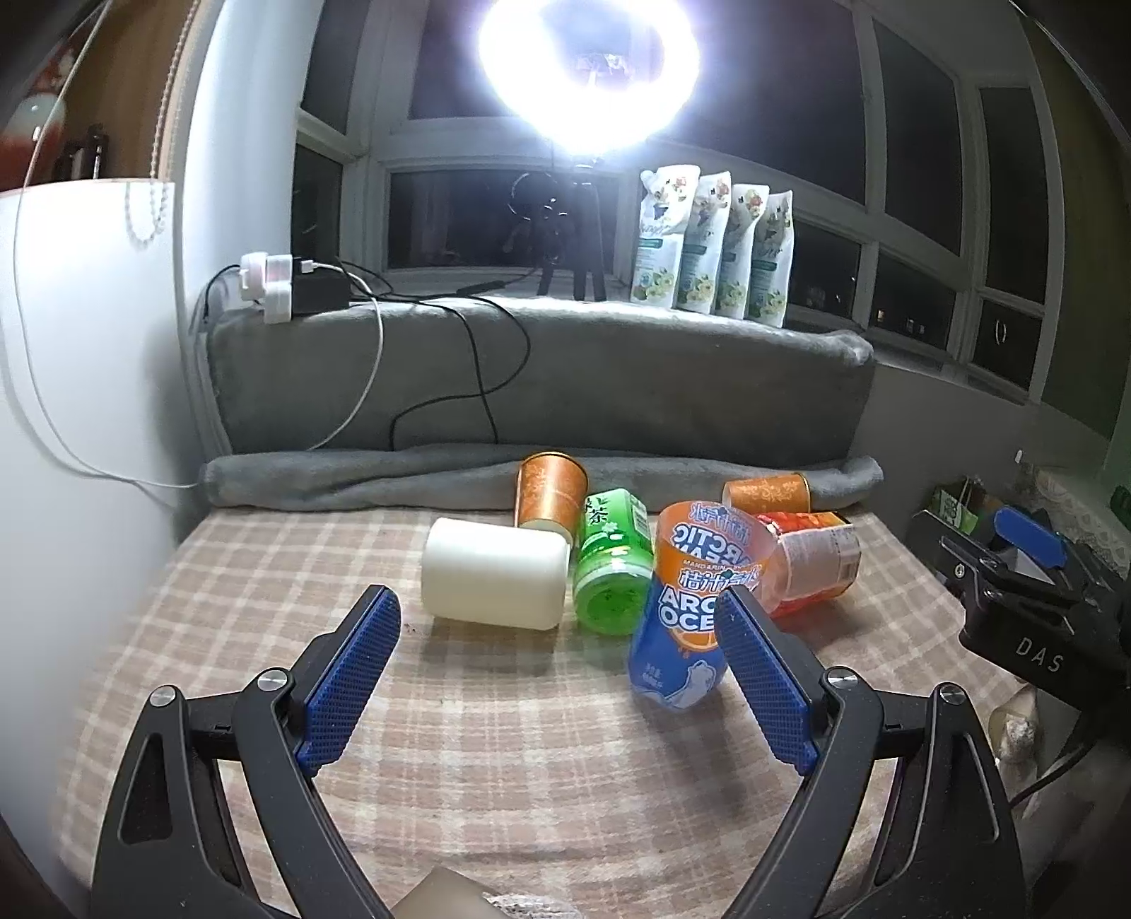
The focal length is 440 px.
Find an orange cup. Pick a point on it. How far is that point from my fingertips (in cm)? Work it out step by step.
Where the fingertips would meet: at (557, 583), depth ≈ 13.1 cm
Orange cup: at (550, 492), depth ≈ 37.3 cm
Ahead = object depth − fingertip depth = 37.3 − 13.1 = 24.2 cm
Right of the fingertips ≈ -0.6 cm
Down from the fingertips ≈ -1.5 cm
Straight-line distance = √(ahead² + right² + down²) = √(24.2² + (-0.6)² + (-1.5)²) = 24.3 cm
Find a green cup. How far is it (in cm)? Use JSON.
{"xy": [612, 566], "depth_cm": 28.8}
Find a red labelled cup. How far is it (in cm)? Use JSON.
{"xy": [813, 559], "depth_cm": 28.2}
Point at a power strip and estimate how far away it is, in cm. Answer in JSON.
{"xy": [283, 290], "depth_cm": 35.0}
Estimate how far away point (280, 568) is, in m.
0.328
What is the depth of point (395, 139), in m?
0.845
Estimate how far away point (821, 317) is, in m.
1.198
